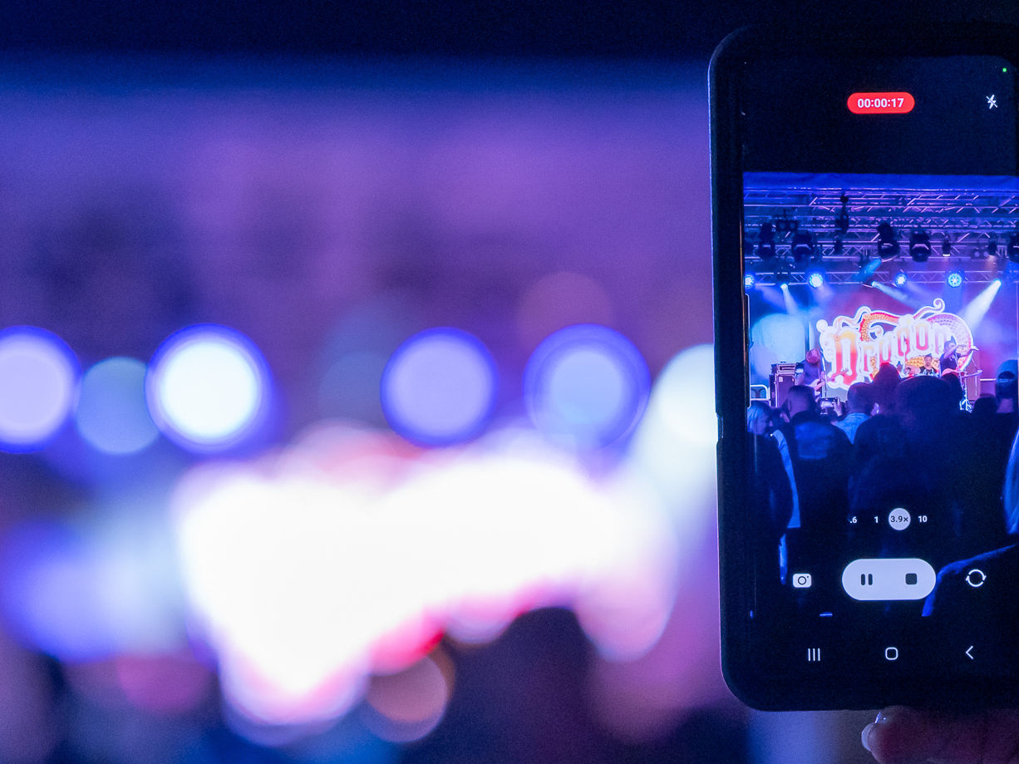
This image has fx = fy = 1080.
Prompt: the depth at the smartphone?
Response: 26.6 centimeters.

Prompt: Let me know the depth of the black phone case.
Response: 26.4 centimeters.

